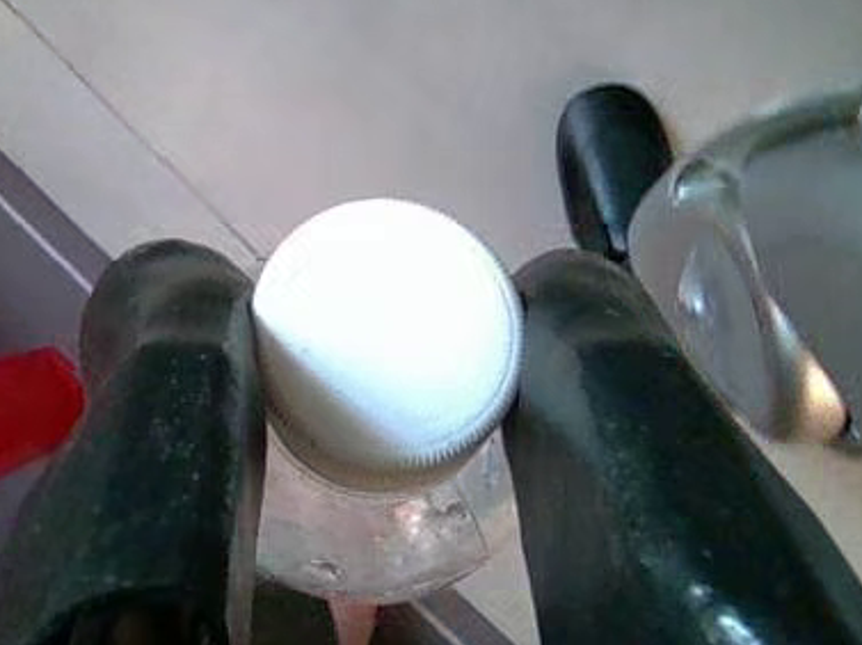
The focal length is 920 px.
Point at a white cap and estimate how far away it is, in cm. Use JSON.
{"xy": [389, 323], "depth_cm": 8.8}
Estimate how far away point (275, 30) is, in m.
0.65
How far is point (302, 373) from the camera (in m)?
0.09
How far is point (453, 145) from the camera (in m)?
0.64
